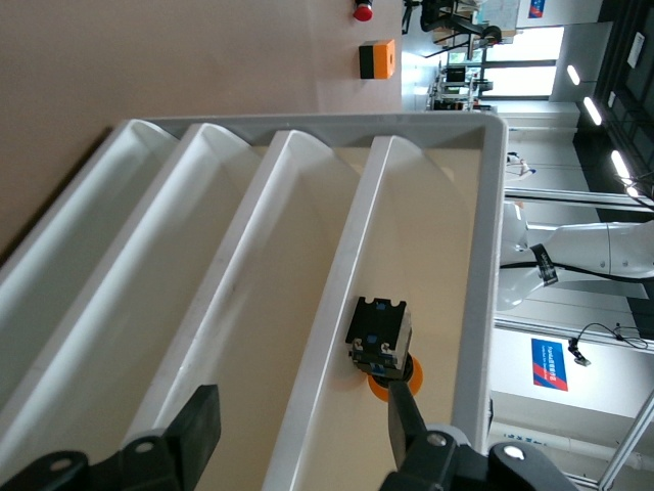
depth at the button near (380, 338): 0.220 m
depth offset pixel (379, 50) relative to pixel (450, 218): 0.574 m
pixel (180, 97) depth value: 0.374 m
camera distance pixel (526, 279) minus pixel (383, 165): 0.512 m
Euclidean pixel (351, 286)–pixel (180, 97): 0.281 m
pixel (351, 286) distance from lens: 0.205 m
